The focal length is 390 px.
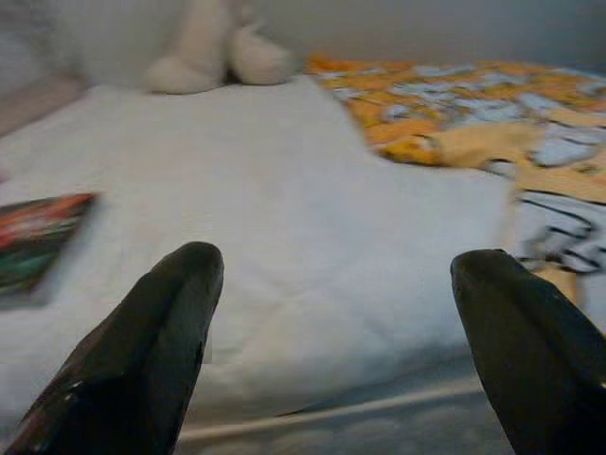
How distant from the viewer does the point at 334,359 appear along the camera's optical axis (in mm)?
340

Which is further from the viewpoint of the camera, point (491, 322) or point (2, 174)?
point (2, 174)

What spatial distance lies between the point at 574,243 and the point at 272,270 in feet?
1.007

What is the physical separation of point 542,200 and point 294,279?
0.300 meters

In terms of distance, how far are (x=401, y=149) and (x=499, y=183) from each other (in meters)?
0.160

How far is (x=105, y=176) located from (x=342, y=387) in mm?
492

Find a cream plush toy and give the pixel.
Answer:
[213,52]

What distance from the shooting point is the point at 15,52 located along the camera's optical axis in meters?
1.004

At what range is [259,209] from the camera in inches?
19.49

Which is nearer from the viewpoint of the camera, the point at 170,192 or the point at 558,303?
the point at 558,303

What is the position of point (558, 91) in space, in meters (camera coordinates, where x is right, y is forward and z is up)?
(0.610, 0.918, 0.330)

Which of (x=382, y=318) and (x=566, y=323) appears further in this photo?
(x=382, y=318)

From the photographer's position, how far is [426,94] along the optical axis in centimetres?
96.7

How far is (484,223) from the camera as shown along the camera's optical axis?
17.43 inches

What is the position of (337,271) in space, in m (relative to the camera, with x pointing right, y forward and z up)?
(0.033, 0.393, -0.044)

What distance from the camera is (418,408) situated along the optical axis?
36.1 cm

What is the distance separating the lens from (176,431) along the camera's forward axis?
0.073m

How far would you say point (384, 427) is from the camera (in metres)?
0.358
